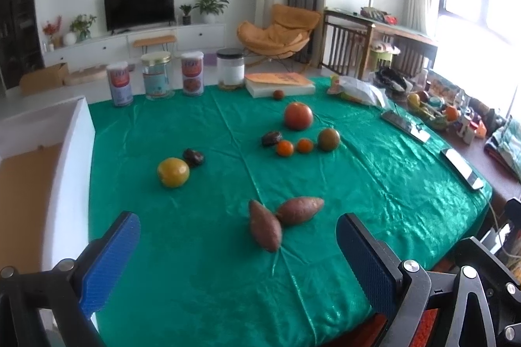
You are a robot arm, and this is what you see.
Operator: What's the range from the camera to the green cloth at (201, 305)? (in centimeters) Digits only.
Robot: 23.4
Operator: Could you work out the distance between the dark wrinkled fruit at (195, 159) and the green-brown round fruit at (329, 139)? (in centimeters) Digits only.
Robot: 27.0
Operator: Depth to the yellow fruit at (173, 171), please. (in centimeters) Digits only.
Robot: 37.1
